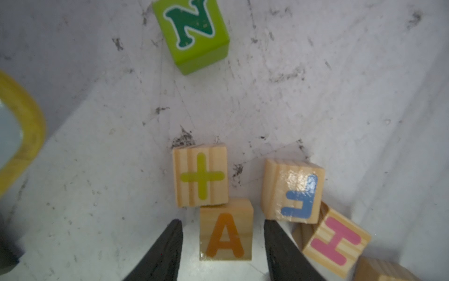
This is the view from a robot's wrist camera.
Q1. What's the camera's distance to the table at pixel (97, 170)?
A1. 0.099 m

Q2. I want to know how far the block at pixel (226, 231) is from the camera.
A2. 0.089 m

Q3. What is the direct line distance between the table at pixel (97, 170) and the block at pixel (226, 231)?
A3. 0.087 m

Q4. How wide must the gripper open to fit around the block at pixel (226, 231)?
A4. 0.030 m

